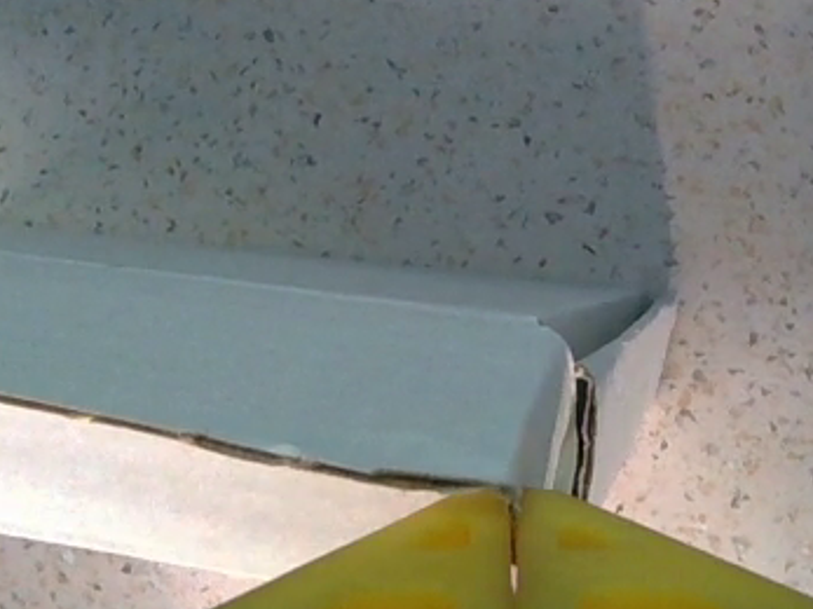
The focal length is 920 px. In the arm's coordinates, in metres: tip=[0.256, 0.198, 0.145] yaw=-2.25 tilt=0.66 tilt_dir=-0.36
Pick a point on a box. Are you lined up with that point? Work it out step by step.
Box: at (235, 413)
Spot straight below the gripper: (643, 427)
Gap right in the image ≈ -0.034 m
Gap up in the image ≈ 0.012 m
Image right, in the arm's axes = (cos(yaw), sin(yaw)) = (cos(-2.25), sin(-2.25)) = (-0.628, -0.778)
Image up, in the arm's axes = (-sin(yaw), cos(yaw)) = (0.778, -0.628)
Move = gap right × image right + gap up × image up = -0.034 × (-0.628, -0.778) + 0.012 × (0.778, -0.628) = (0.031, 0.019) m
Target = tip + move = (0.256, 0.198) + (0.031, 0.019) = (0.287, 0.217) m
Distance to move = √(0.031² + 0.019²) = 0.036 m
Lined up (within 0.02 m)? 0.036 ≥ 0.02, so no
